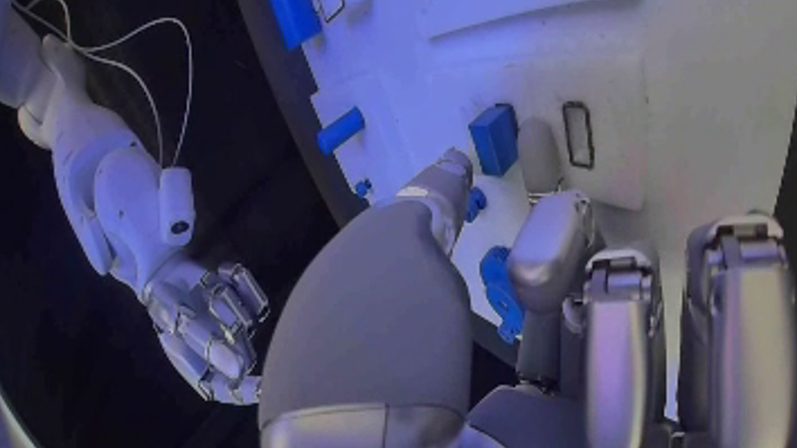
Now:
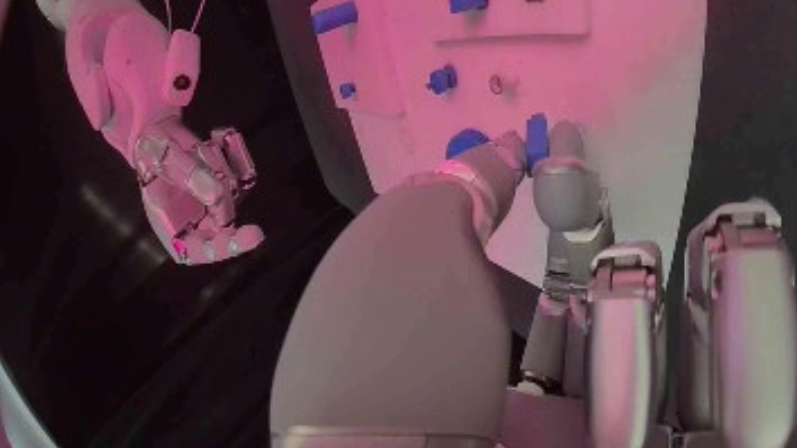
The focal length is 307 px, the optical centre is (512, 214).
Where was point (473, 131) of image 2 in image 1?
[503, 249]
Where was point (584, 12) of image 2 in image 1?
[640, 186]
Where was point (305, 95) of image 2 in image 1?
[314, 162]
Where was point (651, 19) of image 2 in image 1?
[714, 201]
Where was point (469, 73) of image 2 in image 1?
[502, 203]
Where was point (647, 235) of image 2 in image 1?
hidden
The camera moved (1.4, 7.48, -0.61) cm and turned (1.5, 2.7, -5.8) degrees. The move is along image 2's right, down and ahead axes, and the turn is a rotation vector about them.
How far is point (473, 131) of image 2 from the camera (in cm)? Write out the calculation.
Match in image 1: (503, 249)
Lens distortion: too large to triangulate
Depth: about 21.7 cm
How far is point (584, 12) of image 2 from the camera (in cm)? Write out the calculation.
Match in image 1: (640, 186)
Lens distortion: too large to triangulate
Depth: about 12.8 cm
